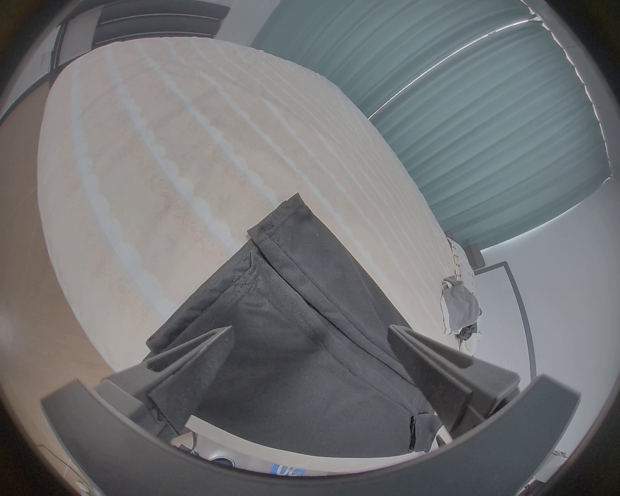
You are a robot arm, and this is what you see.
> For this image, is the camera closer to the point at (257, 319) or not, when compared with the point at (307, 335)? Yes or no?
yes
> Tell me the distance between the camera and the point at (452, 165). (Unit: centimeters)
106.7 cm
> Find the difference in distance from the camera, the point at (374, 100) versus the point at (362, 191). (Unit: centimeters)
72.5 cm
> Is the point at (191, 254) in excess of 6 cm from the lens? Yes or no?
yes
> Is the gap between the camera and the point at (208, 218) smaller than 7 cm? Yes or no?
no
